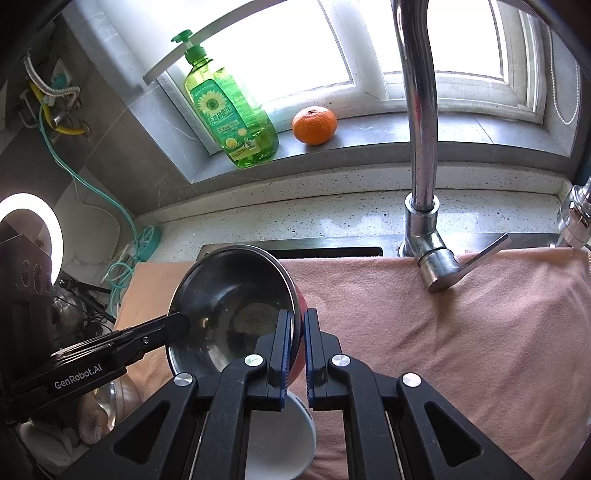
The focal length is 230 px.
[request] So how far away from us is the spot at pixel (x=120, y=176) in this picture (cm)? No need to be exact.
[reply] 46
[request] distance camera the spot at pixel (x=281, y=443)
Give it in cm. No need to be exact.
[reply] 16
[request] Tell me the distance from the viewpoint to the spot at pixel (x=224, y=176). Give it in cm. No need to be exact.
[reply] 42
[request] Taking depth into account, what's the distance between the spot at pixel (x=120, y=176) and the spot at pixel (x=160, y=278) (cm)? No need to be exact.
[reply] 34
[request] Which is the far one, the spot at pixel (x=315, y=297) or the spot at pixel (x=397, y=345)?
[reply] spot at pixel (x=315, y=297)
